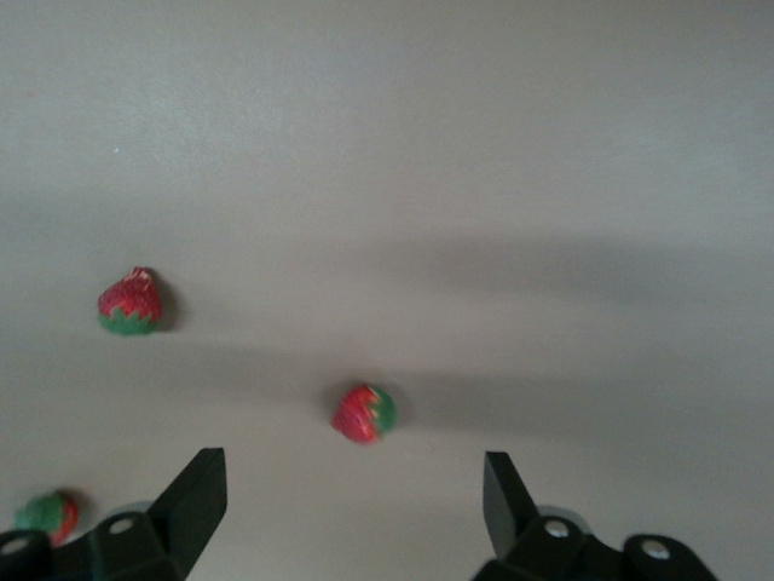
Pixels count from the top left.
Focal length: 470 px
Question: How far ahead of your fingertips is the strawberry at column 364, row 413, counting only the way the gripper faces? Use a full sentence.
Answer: Looking down the gripper's axis, the fingertips are behind the strawberry at column 364, row 413 by 9.7 centimeters.

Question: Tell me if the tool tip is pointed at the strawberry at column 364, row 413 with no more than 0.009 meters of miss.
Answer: No

